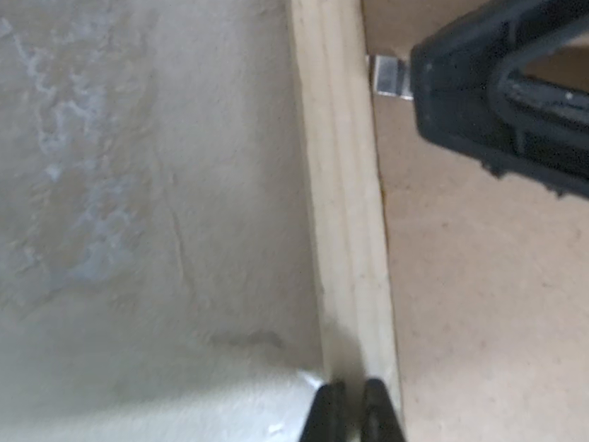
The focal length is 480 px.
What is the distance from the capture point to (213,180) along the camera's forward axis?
0.11m

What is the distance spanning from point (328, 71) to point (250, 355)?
6.4 cm

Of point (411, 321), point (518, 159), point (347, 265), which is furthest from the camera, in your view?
point (411, 321)

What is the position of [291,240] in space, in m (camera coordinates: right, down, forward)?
(0.000, 0.004, 0.114)

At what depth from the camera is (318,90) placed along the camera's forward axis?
91 mm

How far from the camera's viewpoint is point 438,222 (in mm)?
113

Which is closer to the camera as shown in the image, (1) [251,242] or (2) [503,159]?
(2) [503,159]

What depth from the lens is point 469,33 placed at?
6.8 cm

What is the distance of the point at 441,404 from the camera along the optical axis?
0.400 ft

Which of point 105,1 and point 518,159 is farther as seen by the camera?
point 105,1

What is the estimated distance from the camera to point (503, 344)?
119 millimetres

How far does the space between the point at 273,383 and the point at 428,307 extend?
0.04 m

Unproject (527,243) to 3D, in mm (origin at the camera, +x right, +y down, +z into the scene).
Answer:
(58, 5, 114)

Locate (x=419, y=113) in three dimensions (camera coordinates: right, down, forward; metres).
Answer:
(0.021, -0.017, 0.077)

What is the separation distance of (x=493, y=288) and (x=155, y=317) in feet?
0.26

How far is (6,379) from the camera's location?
0.386 ft

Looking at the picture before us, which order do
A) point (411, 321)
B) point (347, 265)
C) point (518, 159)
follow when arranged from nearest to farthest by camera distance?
1. point (518, 159)
2. point (347, 265)
3. point (411, 321)

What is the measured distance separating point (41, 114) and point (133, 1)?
0.03 metres

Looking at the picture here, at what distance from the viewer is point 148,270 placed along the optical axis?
0.374 feet

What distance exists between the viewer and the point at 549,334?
118 millimetres

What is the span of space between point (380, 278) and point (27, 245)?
0.248 ft
